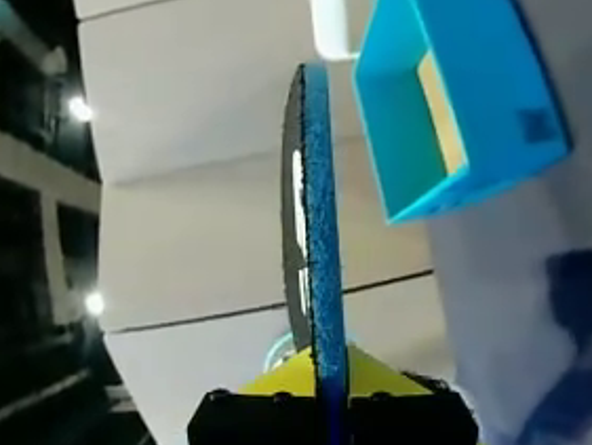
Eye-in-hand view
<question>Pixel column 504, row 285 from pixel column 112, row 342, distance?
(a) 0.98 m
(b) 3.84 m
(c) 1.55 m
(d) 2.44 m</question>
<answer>(c)</answer>
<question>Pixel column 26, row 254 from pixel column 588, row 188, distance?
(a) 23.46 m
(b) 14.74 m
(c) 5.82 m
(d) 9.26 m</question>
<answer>(c)</answer>
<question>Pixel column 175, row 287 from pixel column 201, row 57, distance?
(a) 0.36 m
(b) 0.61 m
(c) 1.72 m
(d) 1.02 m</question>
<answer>(d)</answer>
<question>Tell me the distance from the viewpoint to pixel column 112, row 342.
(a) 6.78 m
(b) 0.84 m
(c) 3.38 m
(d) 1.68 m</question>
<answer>(d)</answer>
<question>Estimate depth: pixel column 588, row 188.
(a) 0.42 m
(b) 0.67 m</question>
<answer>(a)</answer>
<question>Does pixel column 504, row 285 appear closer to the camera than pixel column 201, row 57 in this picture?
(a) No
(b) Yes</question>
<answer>(b)</answer>
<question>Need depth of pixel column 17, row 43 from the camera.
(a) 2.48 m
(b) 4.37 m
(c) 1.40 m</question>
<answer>(b)</answer>
